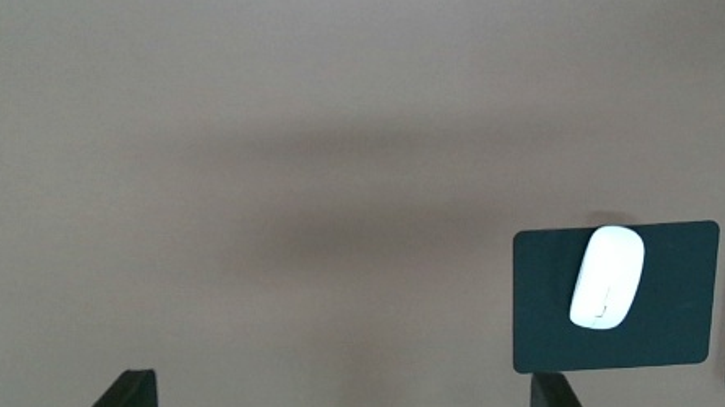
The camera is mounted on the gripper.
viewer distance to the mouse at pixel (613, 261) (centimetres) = 62.2
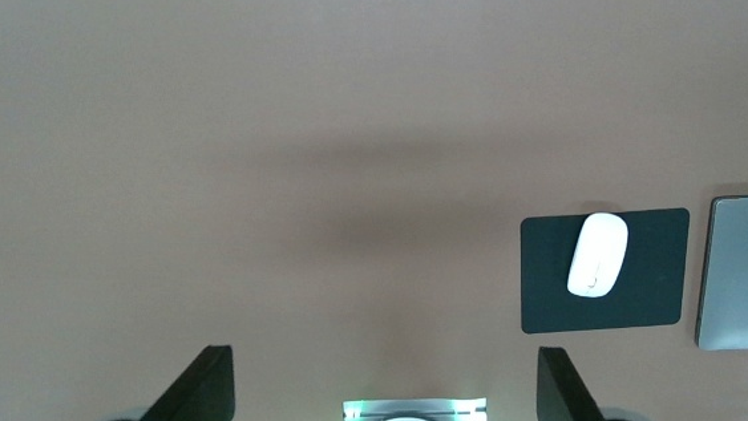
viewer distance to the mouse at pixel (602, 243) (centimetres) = 62.1
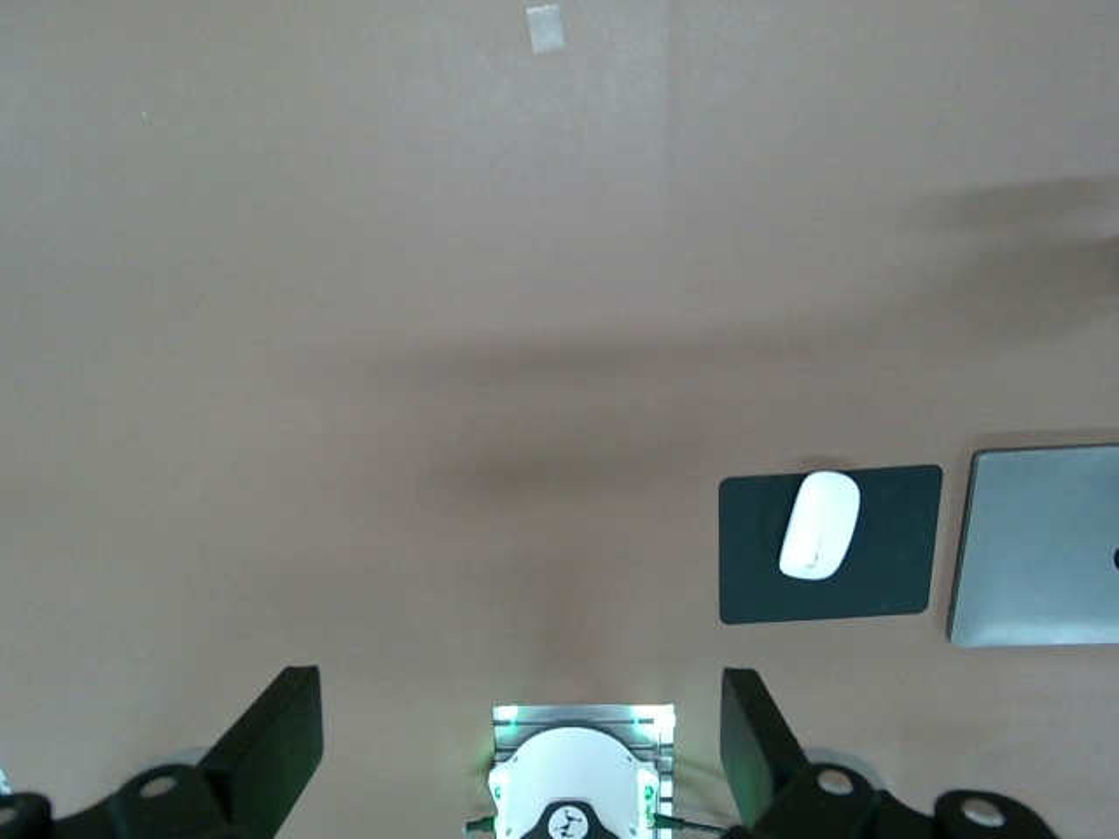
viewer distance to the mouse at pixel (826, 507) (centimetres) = 62.6
